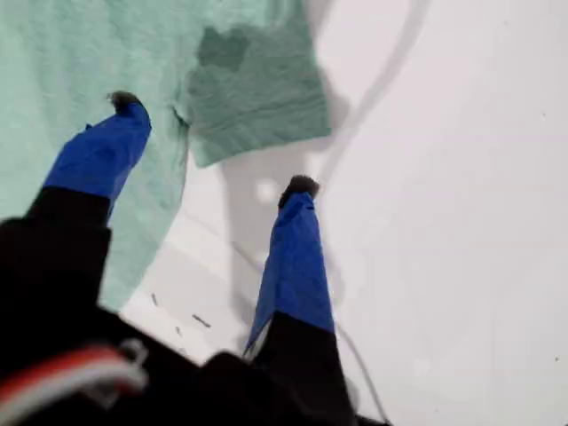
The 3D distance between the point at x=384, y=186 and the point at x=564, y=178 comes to 10cm.
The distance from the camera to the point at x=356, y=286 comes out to 30cm.
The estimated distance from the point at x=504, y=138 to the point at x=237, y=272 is 19cm.
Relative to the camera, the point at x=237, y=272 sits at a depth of 32cm.
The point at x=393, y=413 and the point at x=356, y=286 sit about 12cm from each other.
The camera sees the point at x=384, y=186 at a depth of 27cm.
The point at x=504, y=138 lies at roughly 24cm from the camera.
